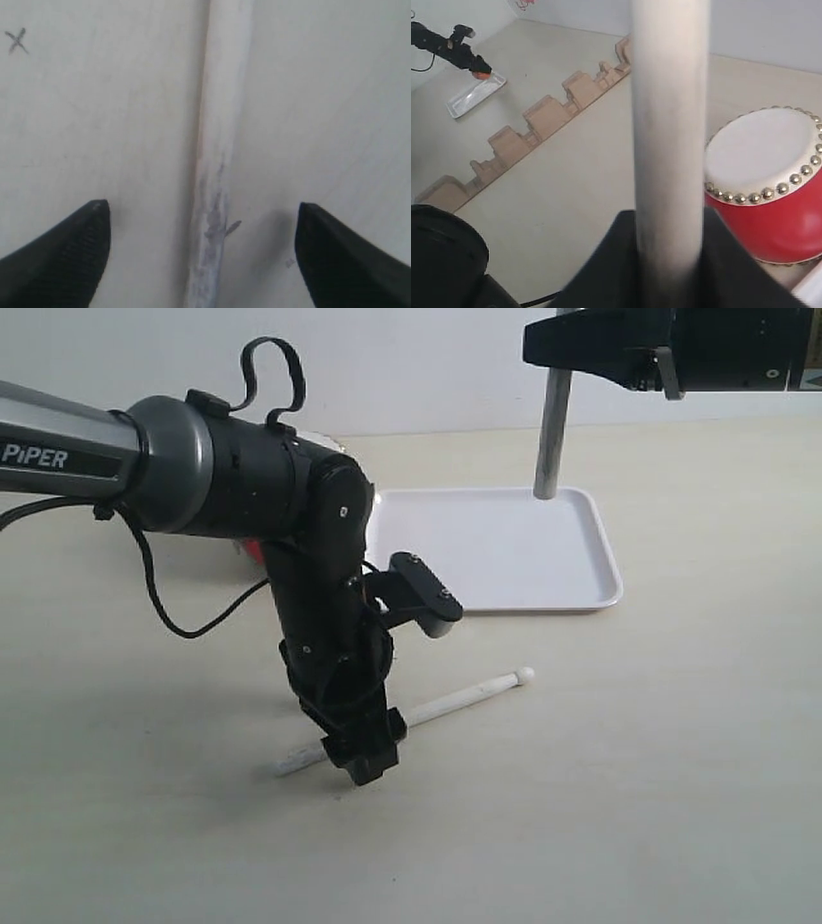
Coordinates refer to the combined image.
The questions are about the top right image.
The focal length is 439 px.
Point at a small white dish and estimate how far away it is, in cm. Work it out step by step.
Pixel: (473, 93)
Edge pixels: (449, 112), (499, 76)
Size in the image = √((499 − 449)² + (112 − 76)²) = 62 px
Physical size ≈ 17.6 cm
Depth = focal length × physical size / size in the image = 439 × 17.6 / 62 = 124.6 cm
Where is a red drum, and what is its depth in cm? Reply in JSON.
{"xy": [776, 181], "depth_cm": 35.5}
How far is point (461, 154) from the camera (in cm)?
101.9
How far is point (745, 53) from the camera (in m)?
0.721
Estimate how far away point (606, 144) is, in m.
0.745
